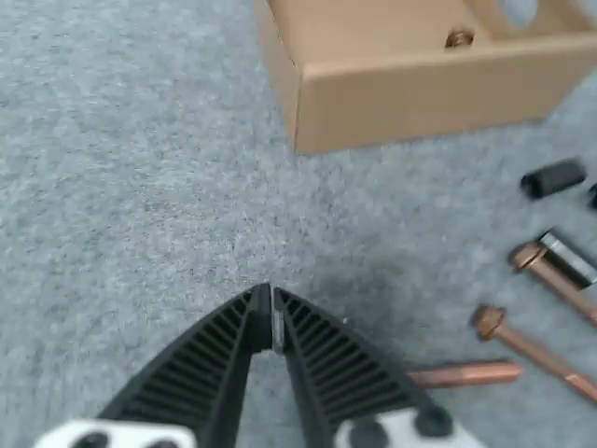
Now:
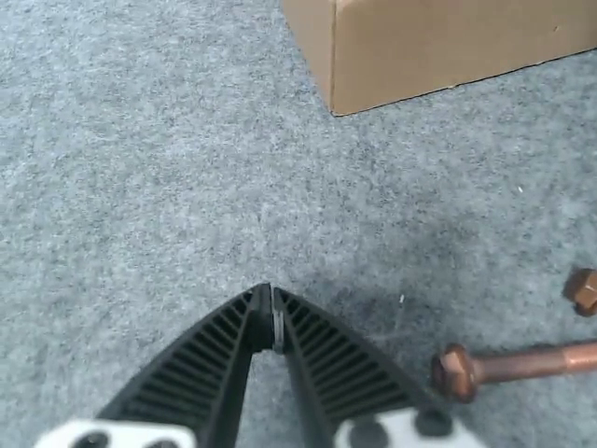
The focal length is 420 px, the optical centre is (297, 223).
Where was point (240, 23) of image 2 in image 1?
[227, 73]
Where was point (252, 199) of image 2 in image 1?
[228, 229]
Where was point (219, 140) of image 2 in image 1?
[203, 175]
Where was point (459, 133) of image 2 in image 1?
[400, 188]
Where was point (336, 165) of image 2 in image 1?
[300, 205]
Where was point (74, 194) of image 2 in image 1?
[73, 214]
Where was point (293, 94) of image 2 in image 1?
[268, 141]
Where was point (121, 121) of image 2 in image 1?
[118, 151]
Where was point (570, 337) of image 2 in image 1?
[470, 357]
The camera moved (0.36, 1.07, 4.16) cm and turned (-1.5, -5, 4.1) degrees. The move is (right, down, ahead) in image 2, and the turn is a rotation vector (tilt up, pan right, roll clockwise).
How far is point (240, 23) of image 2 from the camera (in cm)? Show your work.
In image 1: (227, 73)
Lens distortion: small
Corrected for the turn = (227, 73) rotated by (1.5, 5, -4.1) degrees = (253, 66)
Disparity in y = 66 - 23 = 43 px
Pixels from centre = 66 - 223 = -157 px
Depth = (focal length · move down - pixels from centre · move ahead) / disparity = (420 · 1.07 - (-157) · 4.16) / 43 = (449.4 - (-653.12)) / 43 = 1102.52 / 43 = 25.6 cm
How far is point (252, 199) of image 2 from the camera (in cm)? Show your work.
In image 1: (228, 229)
Lens distortion: small
Corrected for the turn = (228, 229) rotated by (1.5, 5, -4.1) degrees = (265, 222)
Disparity in y = 222 - 199 = 23 px
Pixels from centre = 222 - 223 = -1 px
Depth = (focal length · move down - pixels from centre · move ahead) / disparity = (420 · 1.07 - (-1) · 4.16) / 23 = (449.4 - (-4.16)) / 23 = 453.56 / 23 = 19.7 cm
